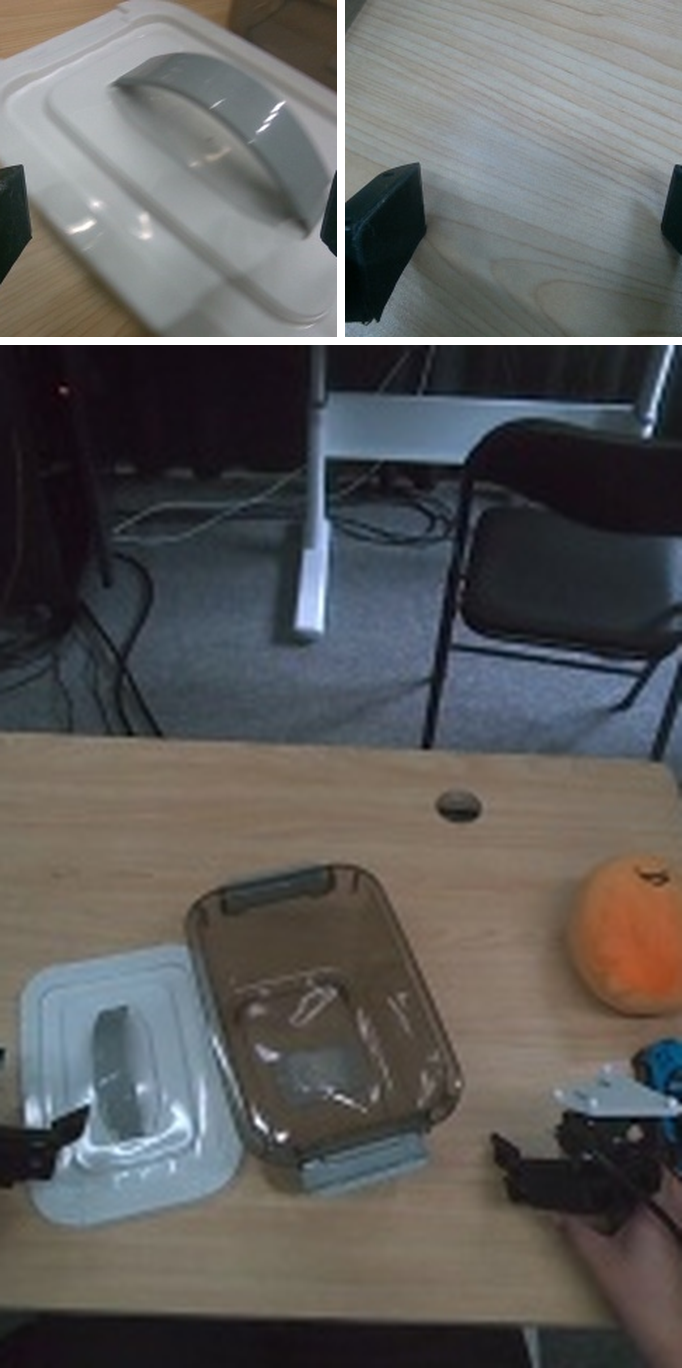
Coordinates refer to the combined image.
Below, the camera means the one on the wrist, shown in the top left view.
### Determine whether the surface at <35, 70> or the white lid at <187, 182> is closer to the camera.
the white lid at <187, 182>

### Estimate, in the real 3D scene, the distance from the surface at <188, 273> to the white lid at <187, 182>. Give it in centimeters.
around 4.5cm

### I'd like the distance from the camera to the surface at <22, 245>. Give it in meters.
around 0.079m

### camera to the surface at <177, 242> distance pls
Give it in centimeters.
around 13.8cm

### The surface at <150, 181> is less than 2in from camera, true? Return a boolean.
false

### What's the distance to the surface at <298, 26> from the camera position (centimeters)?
around 25.3cm

